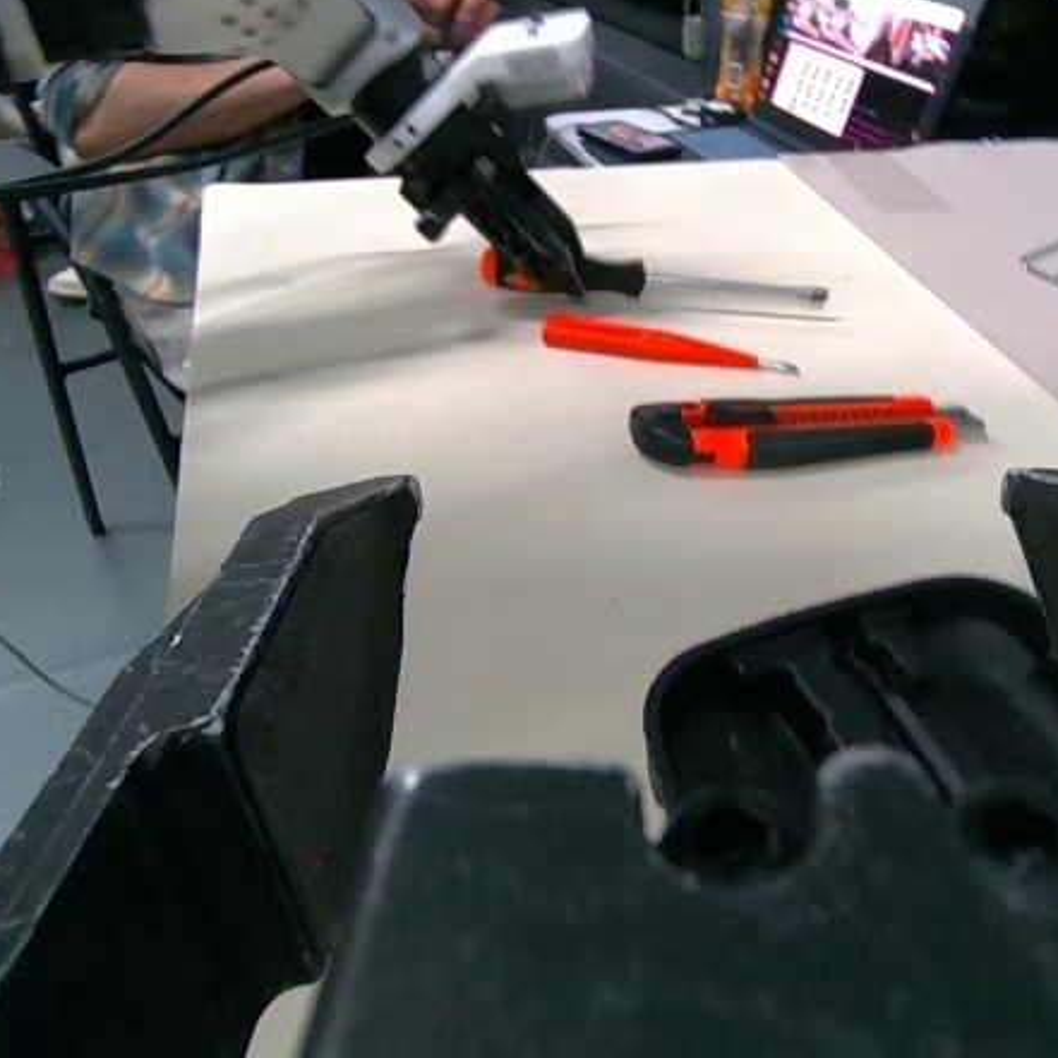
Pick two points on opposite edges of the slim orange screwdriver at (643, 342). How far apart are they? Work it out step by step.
Physical size ≈ 11.7 cm
Endpoints: (546, 328), (793, 365)
Size in pixels = √((793 - 546)² + (365 - 328)²) = 250 px
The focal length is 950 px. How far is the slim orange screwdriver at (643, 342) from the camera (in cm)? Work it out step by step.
Depth = focal length · physical size / size in pixels = 950 · 11.7 / 250 = 44.5 cm
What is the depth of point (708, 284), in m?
0.51
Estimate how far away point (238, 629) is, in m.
0.06
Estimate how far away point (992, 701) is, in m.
0.26
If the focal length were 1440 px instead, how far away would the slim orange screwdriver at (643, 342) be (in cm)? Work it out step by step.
Depth = focal length · physical size / size in pixels = 1440 · 11.7 / 250 = 67.4 cm
